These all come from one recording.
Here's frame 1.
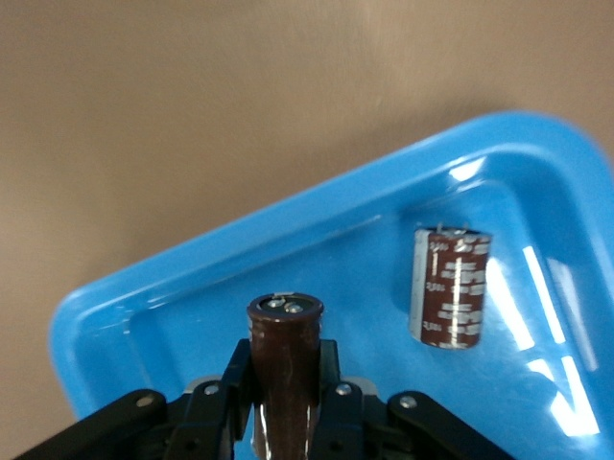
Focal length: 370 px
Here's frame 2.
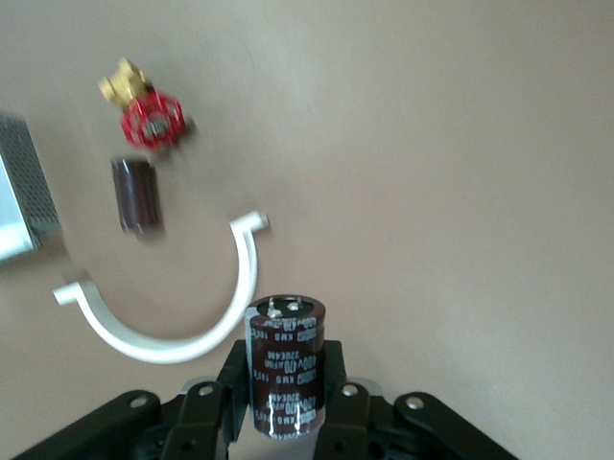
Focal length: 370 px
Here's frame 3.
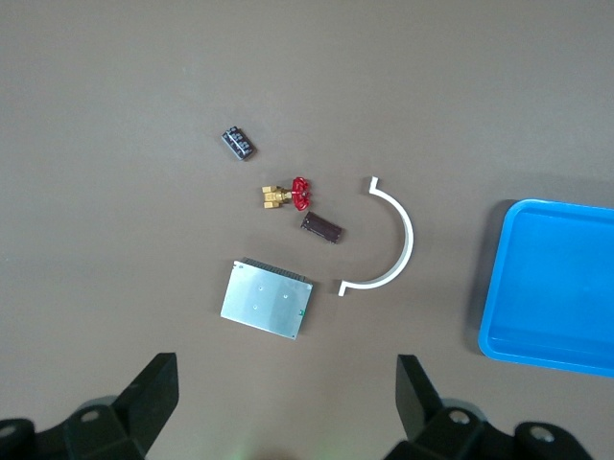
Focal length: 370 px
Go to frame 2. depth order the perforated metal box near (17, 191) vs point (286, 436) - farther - the perforated metal box near (17, 191)
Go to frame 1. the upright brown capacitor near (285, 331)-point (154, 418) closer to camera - point (154, 418)
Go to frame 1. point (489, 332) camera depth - 0.172 metres
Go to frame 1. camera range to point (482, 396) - 0.177 metres
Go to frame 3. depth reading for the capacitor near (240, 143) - 0.576 metres
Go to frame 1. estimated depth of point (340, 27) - 0.168 metres
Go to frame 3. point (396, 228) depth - 0.604 metres
